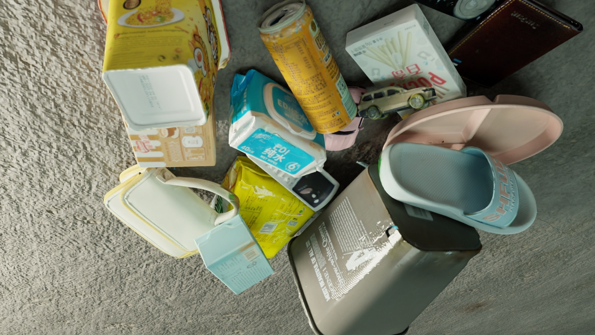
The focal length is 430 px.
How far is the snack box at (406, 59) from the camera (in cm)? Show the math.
Edge pixels: (385, 16), (436, 104)
Real size parallel to the image plane: about 12.0 cm
Apparent size = sqrt((436 - 385)^2 + (104 - 16)^2) = 102 px
Depth = focal length * real size / apparent size = 430 * 12.0 / 102 = 50.6 cm
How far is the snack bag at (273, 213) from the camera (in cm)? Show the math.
Edge pixels: (226, 173), (292, 236)
Real size parallel to the image plane: about 15.5 cm
Apparent size = sqrt((292 - 226)^2 + (236 - 173)^2) = 91 px
Depth = focal length * real size / apparent size = 430 * 15.5 / 91 = 73.2 cm
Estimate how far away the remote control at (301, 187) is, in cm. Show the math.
Edge pixels: (247, 154), (317, 211)
Real size parallel to the image plane: about 13.0 cm
Apparent size = sqrt((317 - 247)^2 + (211 - 154)^2) = 90 px
Depth = focal length * real size / apparent size = 430 * 13.0 / 90 = 62.1 cm
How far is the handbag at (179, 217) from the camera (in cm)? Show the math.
Edge pixels: (125, 169), (208, 230)
Real size parallel to the image plane: about 15.1 cm
Apparent size = sqrt((208 - 125)^2 + (230 - 169)^2) = 103 px
Depth = focal length * real size / apparent size = 430 * 15.1 / 103 = 63.0 cm
